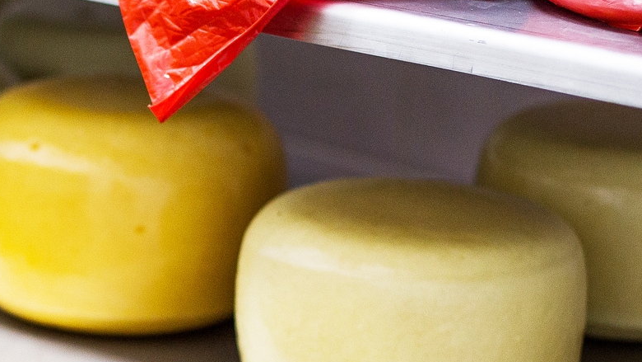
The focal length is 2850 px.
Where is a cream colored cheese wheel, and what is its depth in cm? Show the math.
Position in the image: (409, 307)
Opposite edges: (238, 293), (579, 318)
Size in the image = √((579 − 238)² + (318 − 293)²) = 342 px
Physical size ≈ 13.0 cm
Distance = focal length × physical size / size in the image = 2850 × 13.0 / 342 = 108.3 cm
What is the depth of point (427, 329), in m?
1.06
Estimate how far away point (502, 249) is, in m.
1.07
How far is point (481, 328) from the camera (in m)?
1.06
